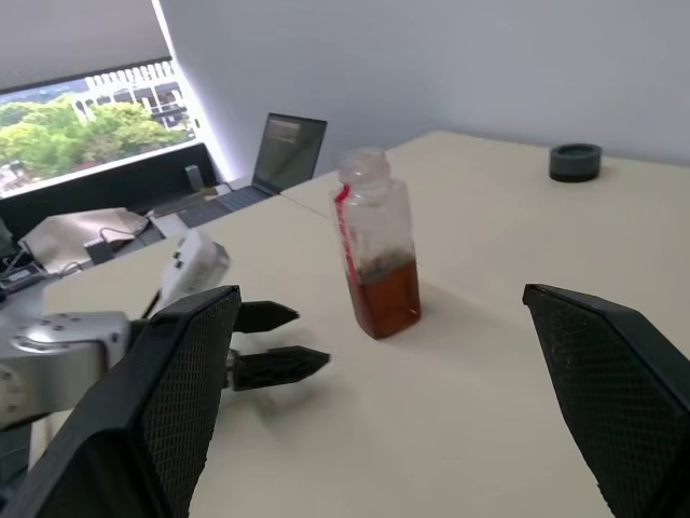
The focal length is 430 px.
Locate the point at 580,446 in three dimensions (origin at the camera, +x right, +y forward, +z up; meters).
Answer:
(0.045, 0.079, -0.035)

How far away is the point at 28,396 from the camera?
26.4cm

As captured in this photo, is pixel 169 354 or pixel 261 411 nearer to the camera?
pixel 169 354

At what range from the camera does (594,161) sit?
576 mm

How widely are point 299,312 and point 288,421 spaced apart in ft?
0.452

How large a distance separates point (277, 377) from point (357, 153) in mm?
187

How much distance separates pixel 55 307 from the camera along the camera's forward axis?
1.859 ft

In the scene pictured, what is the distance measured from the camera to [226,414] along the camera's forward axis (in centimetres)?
33.6

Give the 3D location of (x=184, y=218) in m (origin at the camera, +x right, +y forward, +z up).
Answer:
(-0.371, 1.018, 0.099)

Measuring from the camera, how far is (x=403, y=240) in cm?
36.1

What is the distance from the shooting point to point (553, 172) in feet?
1.977

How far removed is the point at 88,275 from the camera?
640 mm

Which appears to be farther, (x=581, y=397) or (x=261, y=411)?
(x=261, y=411)

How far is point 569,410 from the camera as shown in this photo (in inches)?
3.25

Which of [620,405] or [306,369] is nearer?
[620,405]

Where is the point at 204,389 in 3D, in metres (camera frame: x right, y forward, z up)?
(-0.025, 0.077, -0.024)

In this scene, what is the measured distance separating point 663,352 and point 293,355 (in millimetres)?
288

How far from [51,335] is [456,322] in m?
0.315

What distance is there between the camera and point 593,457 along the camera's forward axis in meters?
0.075
